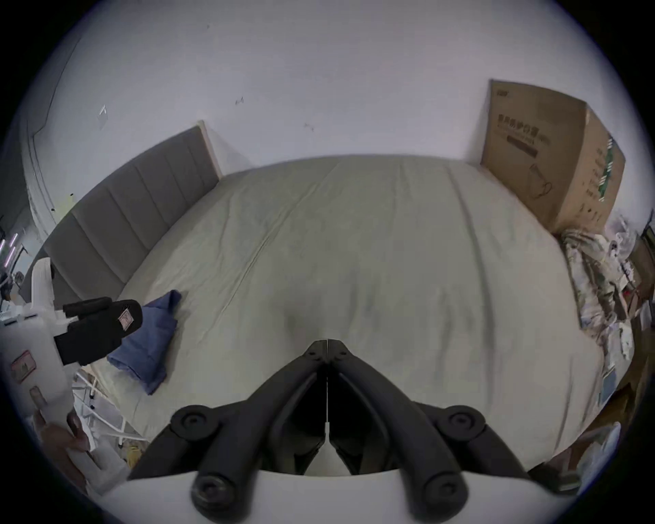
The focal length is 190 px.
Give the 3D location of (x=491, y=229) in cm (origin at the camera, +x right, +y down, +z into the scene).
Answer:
(44.0, -8.7, 39.3)

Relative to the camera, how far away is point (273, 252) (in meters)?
0.423

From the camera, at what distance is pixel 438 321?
0.878 ft

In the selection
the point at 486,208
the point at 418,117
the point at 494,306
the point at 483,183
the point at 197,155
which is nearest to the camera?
the point at 494,306

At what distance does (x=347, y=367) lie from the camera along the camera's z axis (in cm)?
7.3

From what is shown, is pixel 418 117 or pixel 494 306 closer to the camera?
pixel 494 306

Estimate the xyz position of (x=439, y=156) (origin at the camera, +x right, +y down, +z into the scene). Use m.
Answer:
(0.582, -0.554, 0.801)

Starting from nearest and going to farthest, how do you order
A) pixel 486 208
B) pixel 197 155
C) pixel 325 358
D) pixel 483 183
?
pixel 325 358, pixel 486 208, pixel 483 183, pixel 197 155

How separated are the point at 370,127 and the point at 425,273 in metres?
0.792

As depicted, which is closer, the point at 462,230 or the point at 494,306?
the point at 494,306

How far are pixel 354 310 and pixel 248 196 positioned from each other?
1.967 feet

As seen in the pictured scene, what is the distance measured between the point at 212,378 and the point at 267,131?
1.043 m

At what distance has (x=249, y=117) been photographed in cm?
75.8

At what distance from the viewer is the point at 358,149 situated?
857 mm

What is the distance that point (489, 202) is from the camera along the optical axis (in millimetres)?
483

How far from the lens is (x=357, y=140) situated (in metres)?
0.821

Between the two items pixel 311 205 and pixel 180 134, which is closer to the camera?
pixel 311 205

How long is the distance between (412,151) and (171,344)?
3.836 feet

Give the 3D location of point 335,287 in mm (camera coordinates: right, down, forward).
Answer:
(14, 44, 339)

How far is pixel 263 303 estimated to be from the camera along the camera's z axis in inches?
13.06

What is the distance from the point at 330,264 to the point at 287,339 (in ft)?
0.539

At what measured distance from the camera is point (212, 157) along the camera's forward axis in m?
0.880

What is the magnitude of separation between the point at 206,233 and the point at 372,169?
642mm
